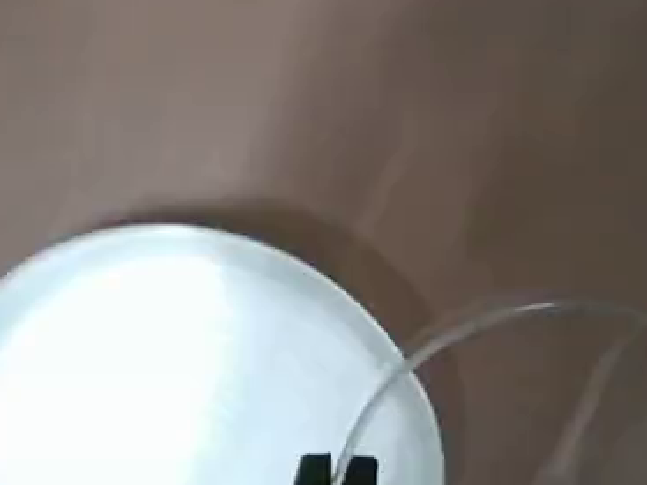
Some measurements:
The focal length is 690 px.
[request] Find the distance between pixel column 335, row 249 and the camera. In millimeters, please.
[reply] 246 mm.
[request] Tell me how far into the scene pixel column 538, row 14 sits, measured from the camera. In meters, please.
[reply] 0.226 m.
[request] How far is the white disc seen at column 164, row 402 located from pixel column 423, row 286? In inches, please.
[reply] 4.2 in.
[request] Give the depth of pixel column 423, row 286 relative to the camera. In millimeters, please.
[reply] 245 mm.
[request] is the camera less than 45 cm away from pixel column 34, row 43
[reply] Yes.
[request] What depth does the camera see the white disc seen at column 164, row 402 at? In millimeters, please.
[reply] 260 mm.
